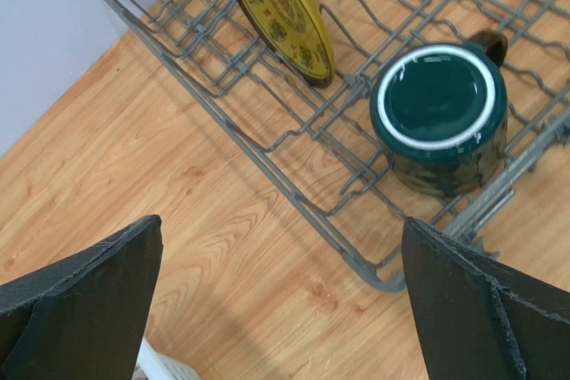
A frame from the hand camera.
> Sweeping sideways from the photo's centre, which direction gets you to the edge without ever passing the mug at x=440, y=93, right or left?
left
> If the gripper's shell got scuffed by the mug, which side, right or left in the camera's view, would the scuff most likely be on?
right
